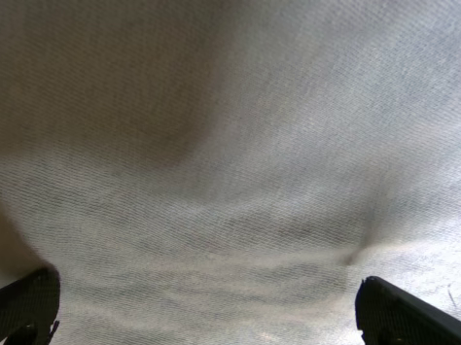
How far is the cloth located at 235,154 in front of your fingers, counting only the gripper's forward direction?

0.5 centimetres.

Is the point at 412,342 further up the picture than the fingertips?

No.

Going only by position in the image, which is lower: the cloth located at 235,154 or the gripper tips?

The gripper tips.

